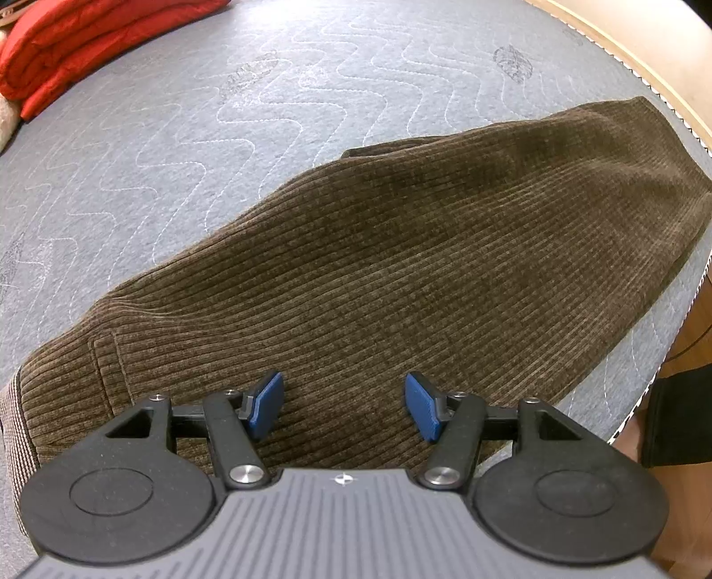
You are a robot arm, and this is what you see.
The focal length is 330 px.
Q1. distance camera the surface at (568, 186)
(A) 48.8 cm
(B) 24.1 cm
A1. B

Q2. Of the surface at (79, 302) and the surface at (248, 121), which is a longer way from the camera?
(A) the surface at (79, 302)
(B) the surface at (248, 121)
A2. B

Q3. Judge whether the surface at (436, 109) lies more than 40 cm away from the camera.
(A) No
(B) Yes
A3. A

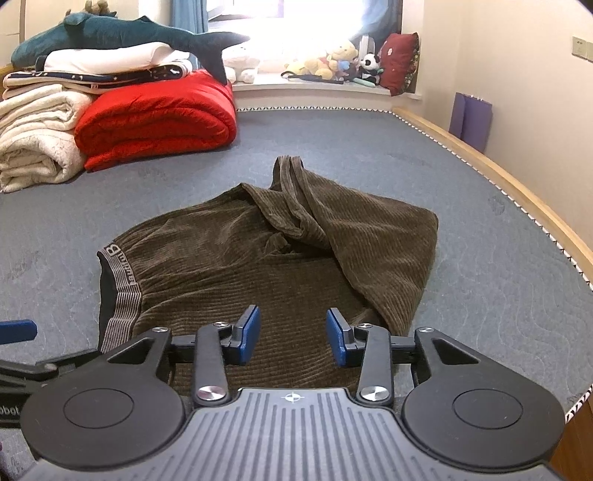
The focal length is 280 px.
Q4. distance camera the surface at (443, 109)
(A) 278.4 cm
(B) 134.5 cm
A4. B

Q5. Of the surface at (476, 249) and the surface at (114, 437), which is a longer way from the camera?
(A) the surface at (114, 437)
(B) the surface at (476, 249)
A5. B

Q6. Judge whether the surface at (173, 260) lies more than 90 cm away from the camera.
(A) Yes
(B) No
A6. B

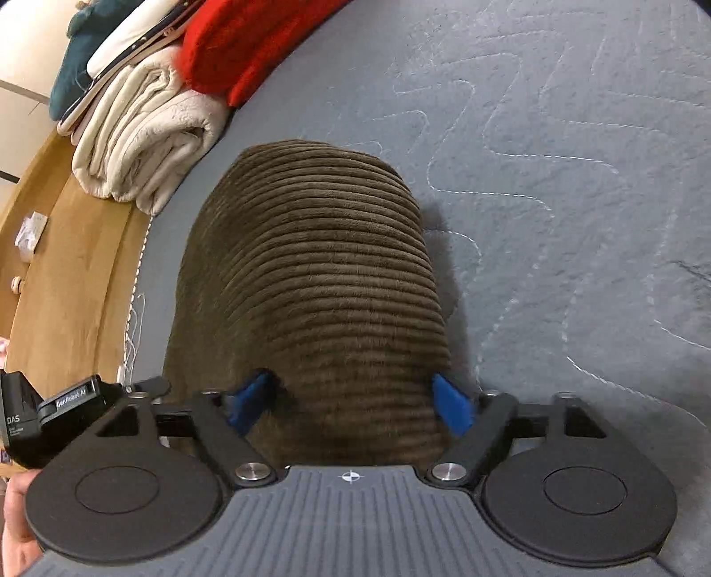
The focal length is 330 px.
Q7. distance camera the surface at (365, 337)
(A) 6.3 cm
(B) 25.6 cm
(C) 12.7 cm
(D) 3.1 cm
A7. C

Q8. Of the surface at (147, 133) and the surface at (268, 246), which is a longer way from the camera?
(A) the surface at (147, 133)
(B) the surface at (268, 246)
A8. A

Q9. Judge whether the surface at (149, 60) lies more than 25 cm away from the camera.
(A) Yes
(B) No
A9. A

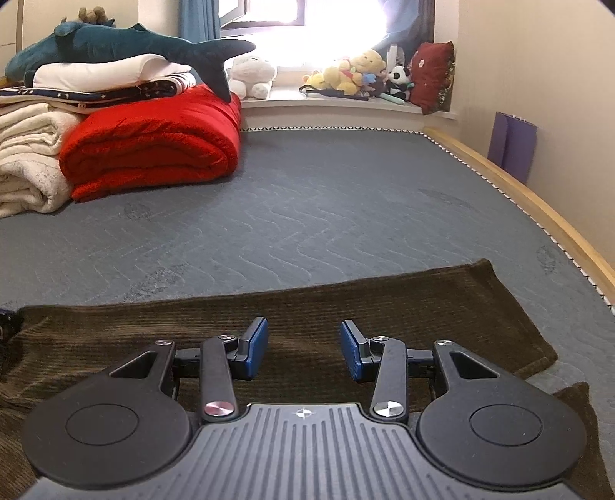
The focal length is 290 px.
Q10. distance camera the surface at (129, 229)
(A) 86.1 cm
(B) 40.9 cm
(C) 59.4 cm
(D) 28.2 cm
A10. C

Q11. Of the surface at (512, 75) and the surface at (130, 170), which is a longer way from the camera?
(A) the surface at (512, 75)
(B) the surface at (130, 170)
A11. A

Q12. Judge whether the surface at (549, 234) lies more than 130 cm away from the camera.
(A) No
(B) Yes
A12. A

